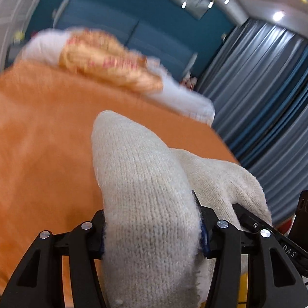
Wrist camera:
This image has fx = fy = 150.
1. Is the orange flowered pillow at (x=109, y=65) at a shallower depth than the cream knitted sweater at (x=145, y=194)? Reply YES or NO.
NO
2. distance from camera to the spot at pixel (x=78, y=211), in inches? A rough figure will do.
11 inches
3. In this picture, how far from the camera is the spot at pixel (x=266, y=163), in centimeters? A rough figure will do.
124 centimeters
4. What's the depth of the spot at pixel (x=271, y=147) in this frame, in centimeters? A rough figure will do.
121 centimeters
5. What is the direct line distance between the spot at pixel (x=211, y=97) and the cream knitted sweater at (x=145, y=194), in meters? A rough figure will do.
2.20 meters
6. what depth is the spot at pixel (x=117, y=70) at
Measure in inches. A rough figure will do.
33 inches
